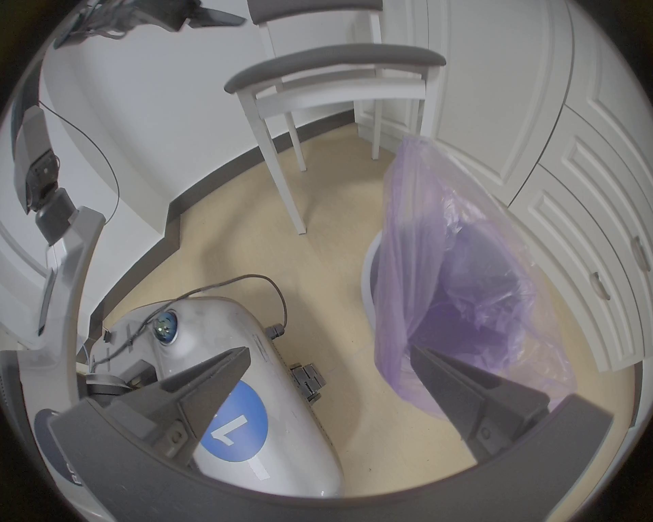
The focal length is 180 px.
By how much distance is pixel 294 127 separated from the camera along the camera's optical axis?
0.572 metres

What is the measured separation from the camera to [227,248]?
0.593m

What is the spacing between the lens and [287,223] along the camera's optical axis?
1.958ft

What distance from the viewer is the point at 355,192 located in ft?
2.034

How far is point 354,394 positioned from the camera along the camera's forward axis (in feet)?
1.067

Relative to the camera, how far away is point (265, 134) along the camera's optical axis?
11.34 inches

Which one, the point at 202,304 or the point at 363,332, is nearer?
the point at 202,304

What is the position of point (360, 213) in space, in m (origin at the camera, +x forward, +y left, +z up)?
(0.567, -0.113, 0.157)

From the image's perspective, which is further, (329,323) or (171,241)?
(171,241)

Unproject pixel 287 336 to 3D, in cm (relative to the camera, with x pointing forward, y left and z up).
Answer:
(41.2, 9.6, -18.7)

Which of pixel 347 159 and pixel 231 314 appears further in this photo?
pixel 347 159

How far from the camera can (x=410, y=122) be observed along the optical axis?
0.526 meters

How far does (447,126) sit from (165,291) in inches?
46.99

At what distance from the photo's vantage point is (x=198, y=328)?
0.185 m

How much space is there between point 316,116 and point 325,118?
0.192 ft

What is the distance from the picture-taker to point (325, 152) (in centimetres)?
80.7

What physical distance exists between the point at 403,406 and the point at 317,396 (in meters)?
0.199

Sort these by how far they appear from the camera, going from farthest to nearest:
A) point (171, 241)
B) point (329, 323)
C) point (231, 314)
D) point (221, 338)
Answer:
point (171, 241) → point (329, 323) → point (231, 314) → point (221, 338)

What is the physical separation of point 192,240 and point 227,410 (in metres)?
0.759

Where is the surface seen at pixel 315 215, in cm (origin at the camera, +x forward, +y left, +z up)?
(59.4, 3.7, 15.8)

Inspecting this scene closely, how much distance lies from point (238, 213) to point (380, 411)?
80.6 cm

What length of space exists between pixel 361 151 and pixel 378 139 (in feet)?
0.483

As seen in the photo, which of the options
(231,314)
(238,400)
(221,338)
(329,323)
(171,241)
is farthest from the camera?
(171,241)
